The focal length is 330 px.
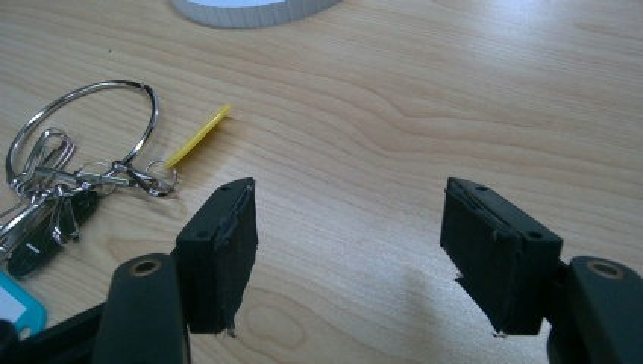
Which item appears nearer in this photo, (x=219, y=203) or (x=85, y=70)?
(x=219, y=203)

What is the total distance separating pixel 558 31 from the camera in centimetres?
19.7

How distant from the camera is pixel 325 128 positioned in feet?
0.574

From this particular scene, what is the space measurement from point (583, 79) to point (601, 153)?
0.050 m

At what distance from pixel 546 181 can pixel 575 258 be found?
97 millimetres

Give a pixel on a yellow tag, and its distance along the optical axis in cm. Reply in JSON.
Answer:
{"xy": [197, 135], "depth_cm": 16.4}

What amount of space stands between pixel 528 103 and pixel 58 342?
20.3cm

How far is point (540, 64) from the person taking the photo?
0.184 metres

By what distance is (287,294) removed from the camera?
13.2 centimetres

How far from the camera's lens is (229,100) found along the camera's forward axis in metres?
0.193

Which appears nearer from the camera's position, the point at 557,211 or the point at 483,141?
the point at 557,211

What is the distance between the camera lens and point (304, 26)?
0.733 ft

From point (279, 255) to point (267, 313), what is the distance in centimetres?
2.4

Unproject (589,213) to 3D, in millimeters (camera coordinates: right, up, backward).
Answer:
(113, -13, -137)

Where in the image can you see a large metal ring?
[81, 123]

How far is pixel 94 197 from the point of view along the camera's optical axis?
0.520ft

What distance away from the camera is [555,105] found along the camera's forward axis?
0.551 ft

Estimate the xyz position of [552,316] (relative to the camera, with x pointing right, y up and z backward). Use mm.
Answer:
(47, -27, -66)

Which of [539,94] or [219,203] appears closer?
[219,203]
